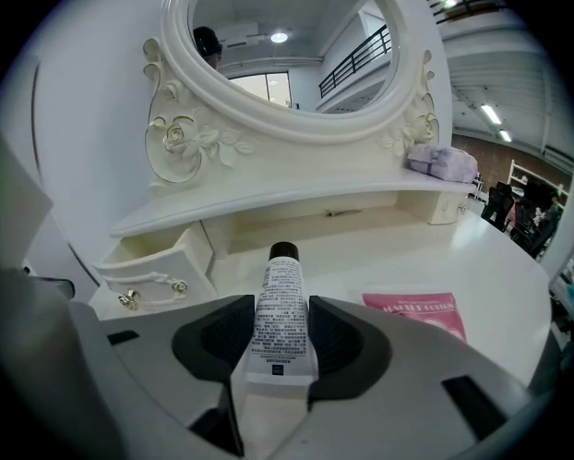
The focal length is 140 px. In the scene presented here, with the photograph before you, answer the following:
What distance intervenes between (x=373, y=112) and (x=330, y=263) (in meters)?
0.28

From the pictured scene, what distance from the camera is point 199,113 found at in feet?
0.54

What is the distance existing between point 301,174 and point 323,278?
0.588ft

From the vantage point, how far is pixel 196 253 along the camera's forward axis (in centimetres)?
14.1

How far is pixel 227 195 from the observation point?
14.8 cm

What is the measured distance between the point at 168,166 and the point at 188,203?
144 mm

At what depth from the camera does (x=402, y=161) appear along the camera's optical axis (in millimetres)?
246

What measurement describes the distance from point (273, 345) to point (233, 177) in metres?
0.24

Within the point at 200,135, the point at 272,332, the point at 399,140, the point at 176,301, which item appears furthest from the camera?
the point at 399,140

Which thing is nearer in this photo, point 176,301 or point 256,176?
point 176,301

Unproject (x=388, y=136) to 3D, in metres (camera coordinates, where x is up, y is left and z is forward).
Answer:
(0.190, -0.209, 0.216)

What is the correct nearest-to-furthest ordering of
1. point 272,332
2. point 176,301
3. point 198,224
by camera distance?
point 272,332
point 176,301
point 198,224

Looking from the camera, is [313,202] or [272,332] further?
[313,202]

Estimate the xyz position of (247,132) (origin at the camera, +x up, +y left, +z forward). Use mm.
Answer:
(159, 63, 195)

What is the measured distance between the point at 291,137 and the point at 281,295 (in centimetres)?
22.4

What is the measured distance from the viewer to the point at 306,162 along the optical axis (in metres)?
0.23

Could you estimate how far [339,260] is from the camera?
174 millimetres

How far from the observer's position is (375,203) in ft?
0.95

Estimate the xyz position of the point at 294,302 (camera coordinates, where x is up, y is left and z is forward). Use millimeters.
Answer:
(-56, -6, 101)

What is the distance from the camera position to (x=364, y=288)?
5.23 inches

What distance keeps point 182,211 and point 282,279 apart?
12.3cm

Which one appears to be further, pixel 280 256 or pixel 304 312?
pixel 280 256

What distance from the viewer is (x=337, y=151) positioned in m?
0.23
